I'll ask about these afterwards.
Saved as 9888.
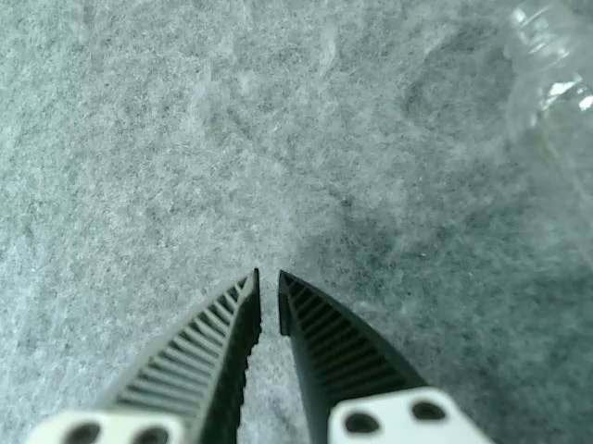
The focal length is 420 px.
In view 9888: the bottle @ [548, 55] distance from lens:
12.5 cm
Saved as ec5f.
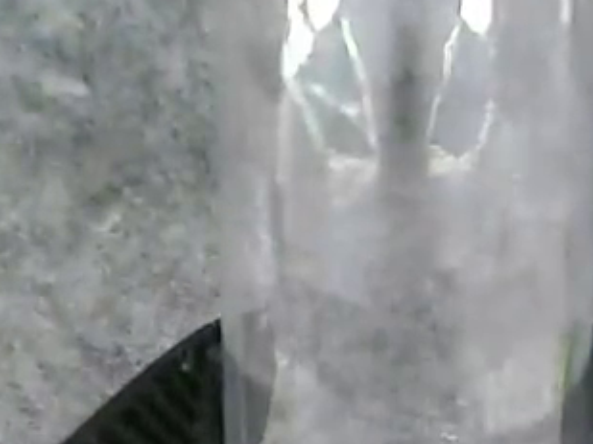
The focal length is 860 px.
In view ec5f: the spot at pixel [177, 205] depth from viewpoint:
13.1 cm
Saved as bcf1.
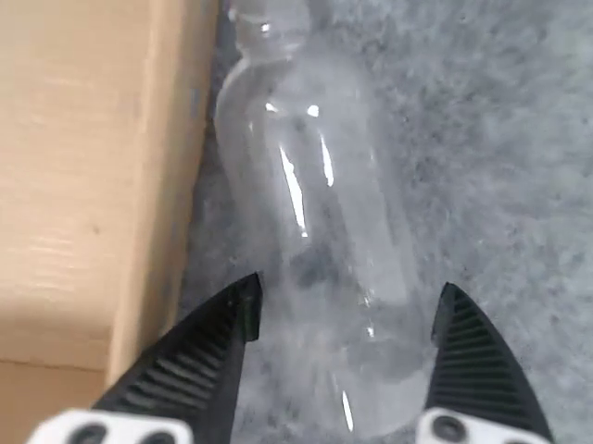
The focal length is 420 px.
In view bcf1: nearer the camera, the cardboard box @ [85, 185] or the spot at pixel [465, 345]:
The spot at pixel [465, 345]
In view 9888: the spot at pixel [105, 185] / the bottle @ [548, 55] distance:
16.0 cm
